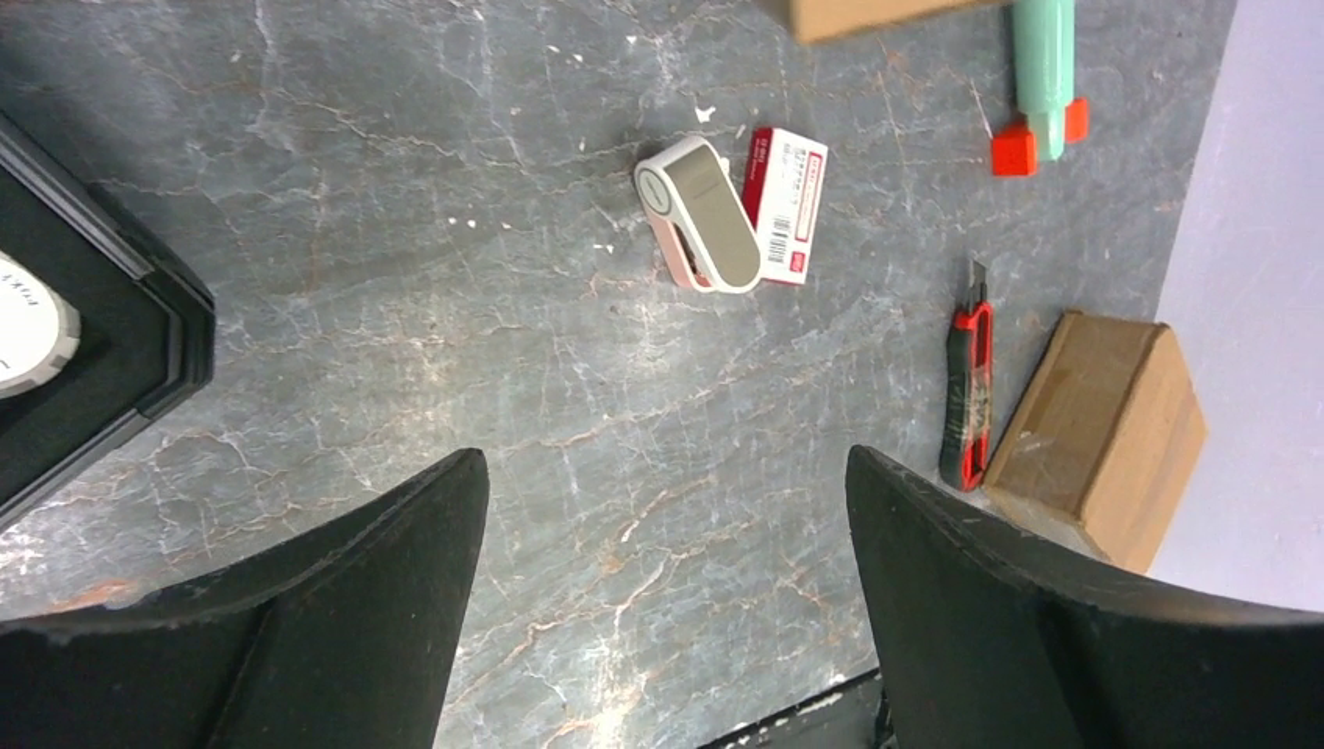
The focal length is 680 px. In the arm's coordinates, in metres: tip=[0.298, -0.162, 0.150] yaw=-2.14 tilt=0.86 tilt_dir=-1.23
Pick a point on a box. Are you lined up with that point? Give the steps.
Box: at (787, 159)
Where the gripper would land if lowered vertically: (453, 356)
Error right in the picture: about 0.157 m
Error up in the picture: about 0.076 m
Picture right, in the arm's axes = (cos(yaw), sin(yaw)) = (cos(-2.14), sin(-2.14)) = (-0.539, -0.842)
Picture up, in the arm's axes = (-sin(yaw), cos(yaw)) = (0.842, -0.539)
Move = error right * picture right + error up * picture up = 0.157 * (-0.539, -0.842) + 0.076 * (0.842, -0.539) = (-0.021, -0.173) m
Goal = tip + move = (0.298, -0.162) + (-0.021, -0.173) = (0.277, -0.335) m
Distance to move = sqrt((-0.021)^2 + (-0.173)^2) = 0.174 m
Lined up (within 0.02 m)? 0.174 >= 0.02, so no
